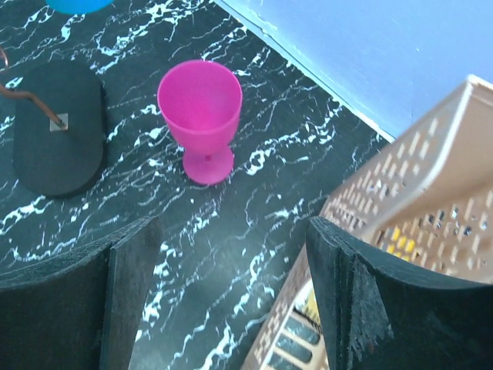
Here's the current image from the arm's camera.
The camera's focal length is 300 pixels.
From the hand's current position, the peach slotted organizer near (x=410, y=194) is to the right.
